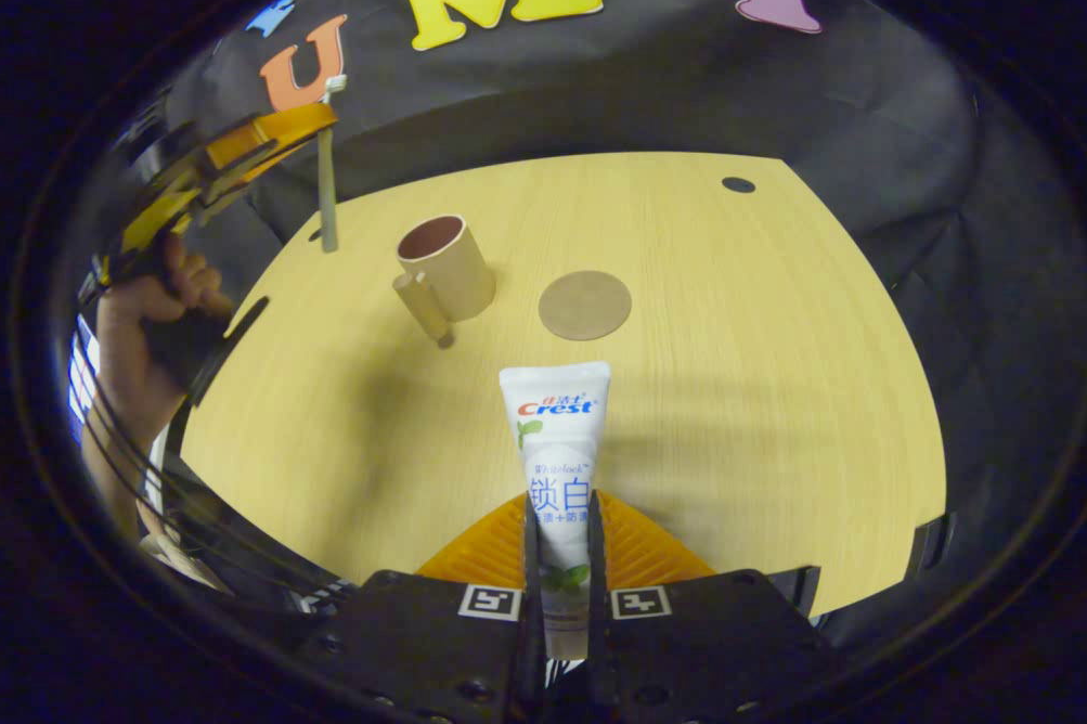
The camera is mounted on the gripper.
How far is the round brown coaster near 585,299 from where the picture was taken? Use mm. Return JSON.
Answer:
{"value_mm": 360}
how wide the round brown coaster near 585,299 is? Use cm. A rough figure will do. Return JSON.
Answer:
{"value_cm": 9}
